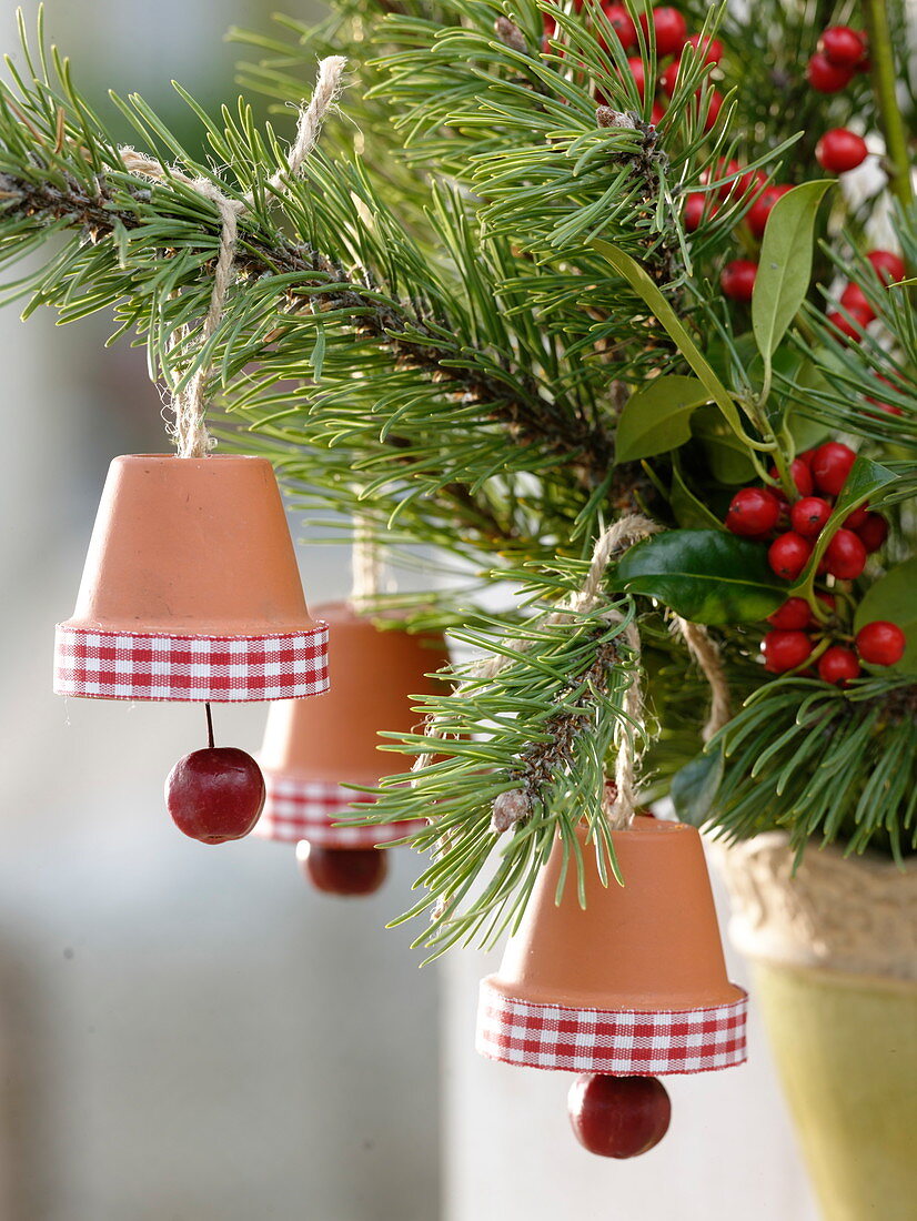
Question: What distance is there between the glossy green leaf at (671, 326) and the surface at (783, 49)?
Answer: 16.9 cm

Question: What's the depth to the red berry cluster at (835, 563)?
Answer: 37.9 cm

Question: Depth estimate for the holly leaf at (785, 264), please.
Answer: 36.1 cm

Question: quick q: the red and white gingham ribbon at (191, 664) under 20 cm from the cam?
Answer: no

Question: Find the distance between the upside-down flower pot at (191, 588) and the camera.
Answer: 35.1 cm

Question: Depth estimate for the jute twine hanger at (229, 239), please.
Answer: 34.6 cm

